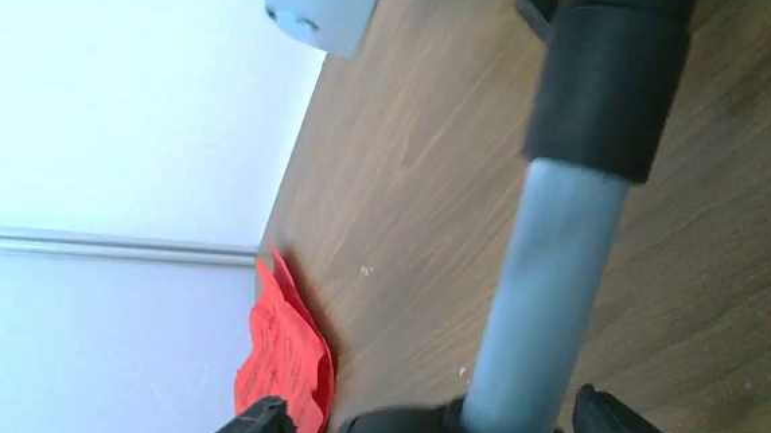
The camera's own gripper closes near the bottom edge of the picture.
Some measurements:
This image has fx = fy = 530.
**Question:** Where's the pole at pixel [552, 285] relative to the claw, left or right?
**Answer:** For the pole at pixel [552, 285], it's right.

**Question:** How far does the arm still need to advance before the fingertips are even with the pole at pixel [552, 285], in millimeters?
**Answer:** 17mm from the fingertips.

